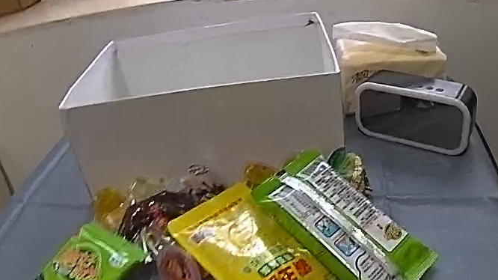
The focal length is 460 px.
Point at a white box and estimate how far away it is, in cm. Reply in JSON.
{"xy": [223, 96], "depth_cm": 43.3}
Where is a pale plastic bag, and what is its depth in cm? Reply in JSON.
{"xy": [365, 46], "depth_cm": 54.6}
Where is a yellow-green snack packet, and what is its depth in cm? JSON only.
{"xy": [87, 269], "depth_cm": 36.9}
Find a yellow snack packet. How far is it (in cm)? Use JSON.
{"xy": [232, 239], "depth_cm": 37.5}
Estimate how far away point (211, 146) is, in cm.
46.3
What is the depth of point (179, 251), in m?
0.364
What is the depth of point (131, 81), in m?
0.645
